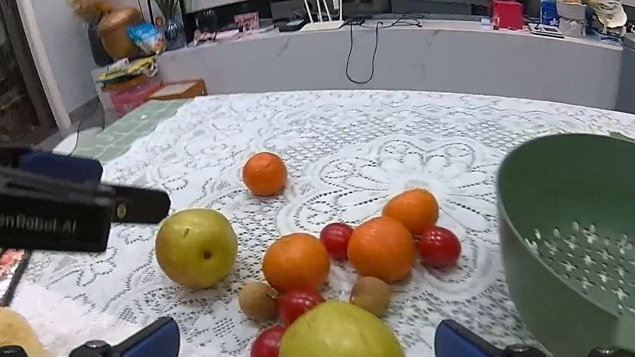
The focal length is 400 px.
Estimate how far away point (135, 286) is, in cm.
31.8
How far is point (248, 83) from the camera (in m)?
1.958
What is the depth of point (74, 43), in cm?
224.3
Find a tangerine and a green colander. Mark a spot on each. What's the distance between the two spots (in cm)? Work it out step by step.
Tangerine: at (380, 249), depth: about 25.8 cm
Green colander: at (621, 247), depth: about 25.2 cm
Offset in the image plane: about 21.1 cm
Depth offset = 25.8 - 25.2 = 0.6 cm
Total distance = sqrt(offset in the image plane^2 + depth offset^2) = sqrt(21.1^2 + 0.6^2) = 21.1 cm
